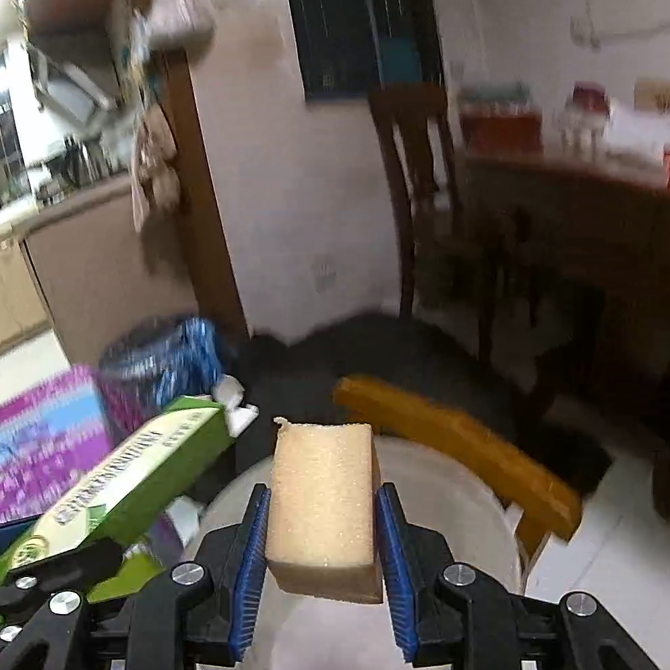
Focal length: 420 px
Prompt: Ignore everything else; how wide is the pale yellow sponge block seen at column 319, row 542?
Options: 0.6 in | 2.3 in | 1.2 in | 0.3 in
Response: 1.2 in

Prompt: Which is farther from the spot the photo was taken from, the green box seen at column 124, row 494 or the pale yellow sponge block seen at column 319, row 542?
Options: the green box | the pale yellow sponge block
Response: the green box

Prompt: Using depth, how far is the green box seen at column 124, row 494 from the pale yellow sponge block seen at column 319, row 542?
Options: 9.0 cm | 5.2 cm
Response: 9.0 cm

